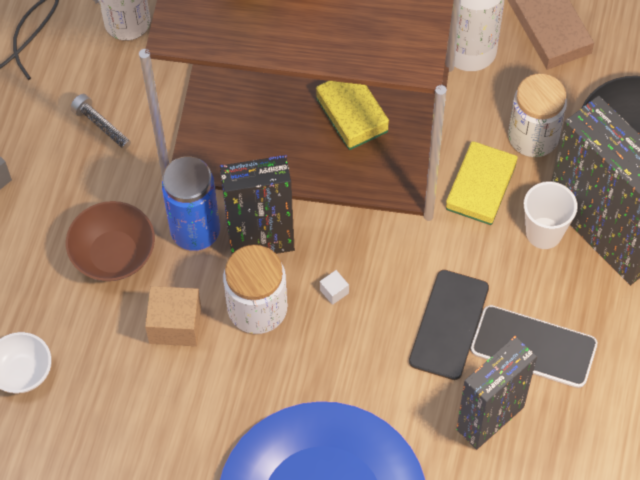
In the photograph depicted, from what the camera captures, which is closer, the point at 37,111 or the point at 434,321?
the point at 434,321

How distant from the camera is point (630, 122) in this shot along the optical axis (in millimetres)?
2401

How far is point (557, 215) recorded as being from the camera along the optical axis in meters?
2.318

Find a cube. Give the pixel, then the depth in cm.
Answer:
(334, 287), 226.5 cm

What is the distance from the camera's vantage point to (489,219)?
232.0 cm

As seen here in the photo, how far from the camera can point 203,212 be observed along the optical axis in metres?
2.232

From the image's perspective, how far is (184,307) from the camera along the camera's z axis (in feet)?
7.294

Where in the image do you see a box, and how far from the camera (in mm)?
(173, 316), 2218 mm

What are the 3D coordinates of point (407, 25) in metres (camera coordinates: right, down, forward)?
(0.106, -0.259, 2.098)

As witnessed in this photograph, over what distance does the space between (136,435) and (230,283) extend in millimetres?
230

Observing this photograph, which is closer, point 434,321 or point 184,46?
point 184,46

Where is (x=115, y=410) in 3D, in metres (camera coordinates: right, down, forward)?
(-0.261, 0.218, 2.219)

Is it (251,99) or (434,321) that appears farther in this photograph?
(251,99)

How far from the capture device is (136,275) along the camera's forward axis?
7.567ft

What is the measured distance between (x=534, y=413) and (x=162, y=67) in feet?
2.368

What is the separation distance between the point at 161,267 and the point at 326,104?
319mm

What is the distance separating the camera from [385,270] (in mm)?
2306

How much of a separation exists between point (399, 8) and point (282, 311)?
423 mm

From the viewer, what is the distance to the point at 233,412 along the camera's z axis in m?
2.216
